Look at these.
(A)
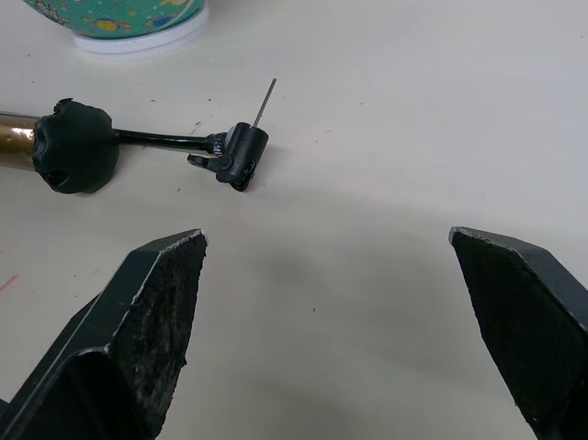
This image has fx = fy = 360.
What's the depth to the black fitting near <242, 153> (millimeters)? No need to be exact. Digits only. 168
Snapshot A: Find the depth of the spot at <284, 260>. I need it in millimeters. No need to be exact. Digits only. 138
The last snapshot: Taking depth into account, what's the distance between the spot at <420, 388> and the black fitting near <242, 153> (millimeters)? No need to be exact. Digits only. 121
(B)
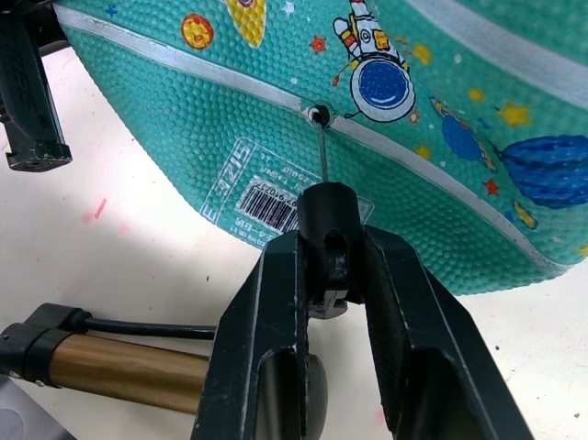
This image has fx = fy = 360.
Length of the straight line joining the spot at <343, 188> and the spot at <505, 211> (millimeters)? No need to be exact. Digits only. 42
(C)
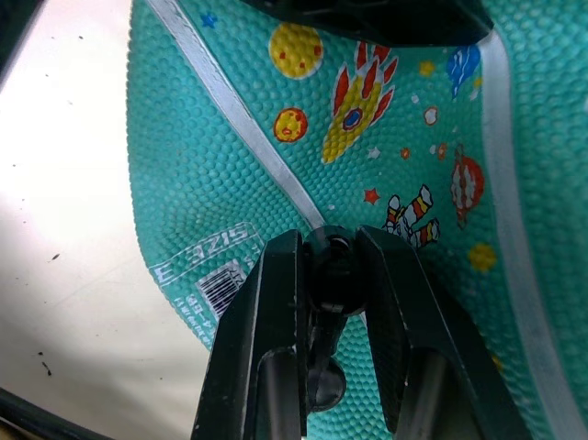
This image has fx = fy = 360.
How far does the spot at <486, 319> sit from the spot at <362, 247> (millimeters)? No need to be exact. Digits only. 33
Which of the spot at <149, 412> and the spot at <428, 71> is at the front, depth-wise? spot at <428, 71>
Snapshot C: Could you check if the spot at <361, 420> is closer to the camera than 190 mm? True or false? True.
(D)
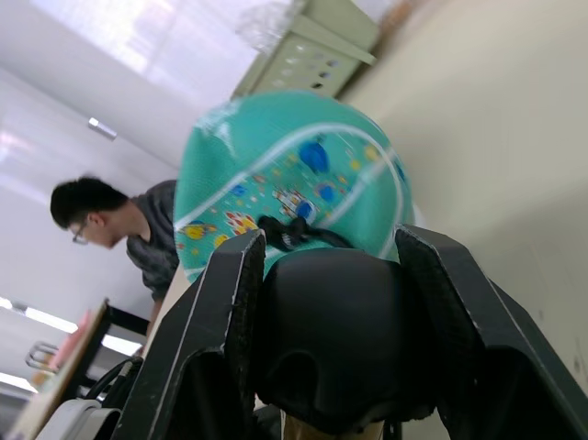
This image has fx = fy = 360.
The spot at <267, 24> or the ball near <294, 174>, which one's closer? ball near <294, 174>
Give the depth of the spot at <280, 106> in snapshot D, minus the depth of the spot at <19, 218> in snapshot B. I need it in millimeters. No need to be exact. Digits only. -39
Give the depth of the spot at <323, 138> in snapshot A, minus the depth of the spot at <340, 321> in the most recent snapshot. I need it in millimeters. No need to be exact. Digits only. 118
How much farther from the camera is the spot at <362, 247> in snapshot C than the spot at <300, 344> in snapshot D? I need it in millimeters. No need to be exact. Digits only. 26
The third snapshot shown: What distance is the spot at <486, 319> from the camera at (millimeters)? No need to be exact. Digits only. 70
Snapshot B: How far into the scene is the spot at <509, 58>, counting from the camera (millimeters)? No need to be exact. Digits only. 63
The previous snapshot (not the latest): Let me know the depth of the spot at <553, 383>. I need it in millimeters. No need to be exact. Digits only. 65
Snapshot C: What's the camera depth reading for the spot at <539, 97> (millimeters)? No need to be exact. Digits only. 63
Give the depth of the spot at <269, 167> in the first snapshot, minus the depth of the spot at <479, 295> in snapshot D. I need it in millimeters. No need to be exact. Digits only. 117
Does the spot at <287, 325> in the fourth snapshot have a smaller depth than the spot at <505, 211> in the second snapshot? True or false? True.
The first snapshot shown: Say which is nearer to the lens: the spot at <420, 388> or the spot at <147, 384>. spot at <147, 384>
